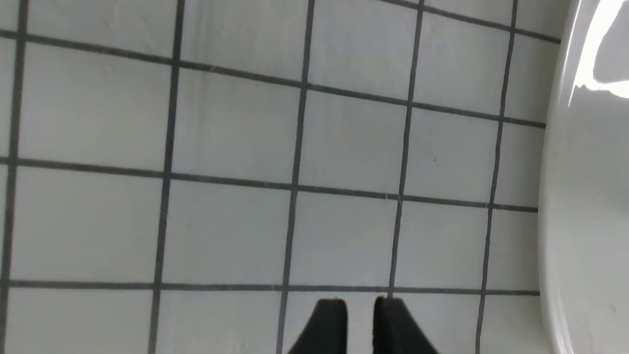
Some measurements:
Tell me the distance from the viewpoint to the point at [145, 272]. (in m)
~0.198 m.

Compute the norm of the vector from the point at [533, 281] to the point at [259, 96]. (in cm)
~15.9 cm.

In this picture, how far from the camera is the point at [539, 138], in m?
~0.255 m.

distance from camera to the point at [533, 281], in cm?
~25.8 cm.

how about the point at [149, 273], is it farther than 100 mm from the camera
Yes.

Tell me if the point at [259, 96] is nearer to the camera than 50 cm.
Yes.

